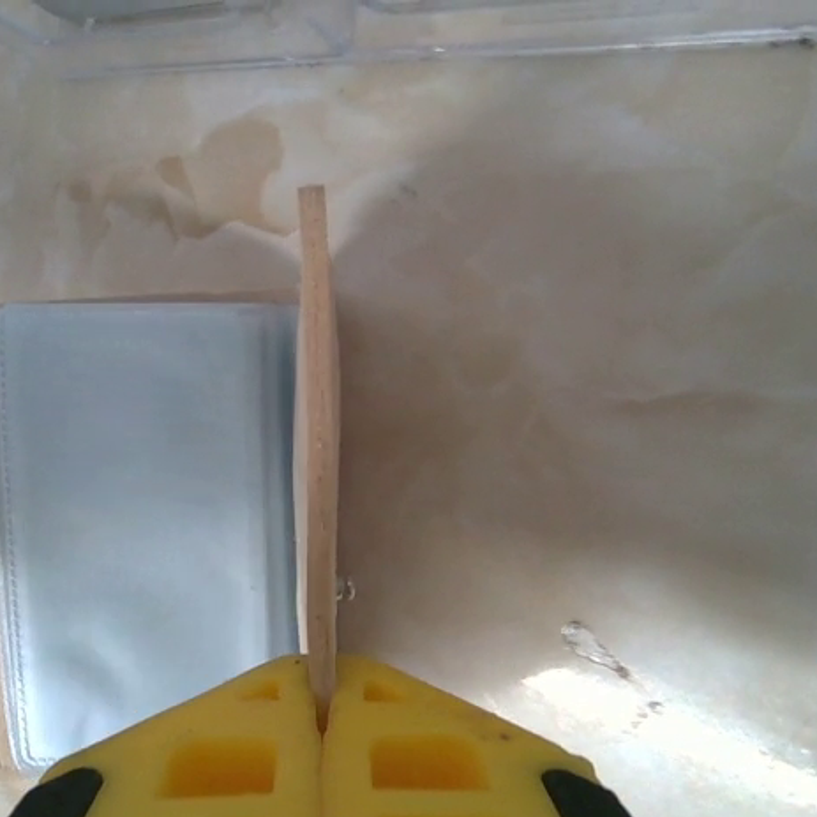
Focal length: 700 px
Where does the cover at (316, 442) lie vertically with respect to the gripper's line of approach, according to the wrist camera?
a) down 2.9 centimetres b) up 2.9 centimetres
b) up 2.9 centimetres
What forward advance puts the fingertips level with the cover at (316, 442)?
1.8 centimetres
